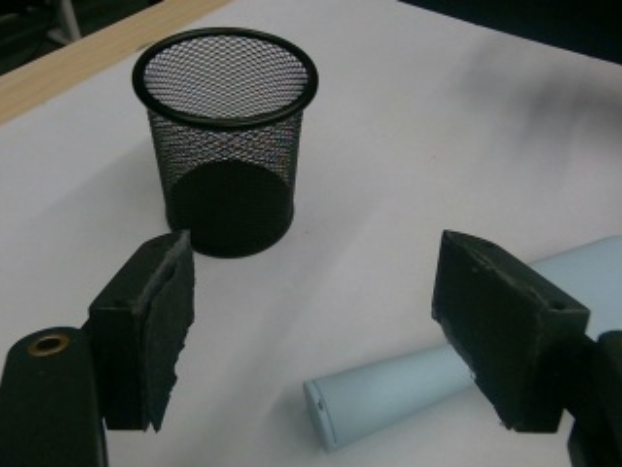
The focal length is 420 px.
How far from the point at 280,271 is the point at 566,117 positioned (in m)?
0.313

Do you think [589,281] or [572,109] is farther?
[572,109]

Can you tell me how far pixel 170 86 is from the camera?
224 millimetres

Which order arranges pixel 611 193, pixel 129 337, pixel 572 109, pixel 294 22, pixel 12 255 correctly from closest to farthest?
pixel 129 337, pixel 12 255, pixel 611 193, pixel 572 109, pixel 294 22

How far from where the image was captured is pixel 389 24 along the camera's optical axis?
1.579 feet

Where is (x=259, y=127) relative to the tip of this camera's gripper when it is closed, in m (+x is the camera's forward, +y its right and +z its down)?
(0.068, -0.023, -0.053)

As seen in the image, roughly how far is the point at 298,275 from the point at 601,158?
11.17 inches

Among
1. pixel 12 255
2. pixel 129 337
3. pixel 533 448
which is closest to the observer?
pixel 129 337

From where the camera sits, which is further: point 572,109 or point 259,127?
point 572,109

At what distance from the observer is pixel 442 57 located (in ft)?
1.456

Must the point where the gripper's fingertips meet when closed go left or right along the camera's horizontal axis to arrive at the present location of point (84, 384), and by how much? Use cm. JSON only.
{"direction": "left", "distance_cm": 3.2}

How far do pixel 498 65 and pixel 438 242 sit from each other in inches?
10.40

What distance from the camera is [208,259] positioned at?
0.250 metres

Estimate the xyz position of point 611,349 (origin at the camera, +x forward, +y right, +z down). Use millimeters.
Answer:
(65, 44, 17)

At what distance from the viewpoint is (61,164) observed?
284mm

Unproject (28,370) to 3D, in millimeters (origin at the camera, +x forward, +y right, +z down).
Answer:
(57, -41, 20)

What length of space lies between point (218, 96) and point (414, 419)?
20.7 centimetres

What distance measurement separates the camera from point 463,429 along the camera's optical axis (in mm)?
209

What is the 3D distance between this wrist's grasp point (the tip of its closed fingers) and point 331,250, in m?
0.153

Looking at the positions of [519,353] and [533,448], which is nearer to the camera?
[519,353]

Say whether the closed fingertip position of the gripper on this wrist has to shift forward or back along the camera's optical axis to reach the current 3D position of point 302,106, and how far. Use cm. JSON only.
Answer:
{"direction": "forward", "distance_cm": 8.0}

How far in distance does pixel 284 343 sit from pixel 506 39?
1.449ft

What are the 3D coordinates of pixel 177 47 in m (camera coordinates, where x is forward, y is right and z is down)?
(0.220, -0.072, -0.099)

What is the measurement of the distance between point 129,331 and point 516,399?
66mm

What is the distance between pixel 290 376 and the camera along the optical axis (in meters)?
0.212

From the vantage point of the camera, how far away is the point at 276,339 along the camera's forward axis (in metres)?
0.224

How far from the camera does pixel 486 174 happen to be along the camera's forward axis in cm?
33.4
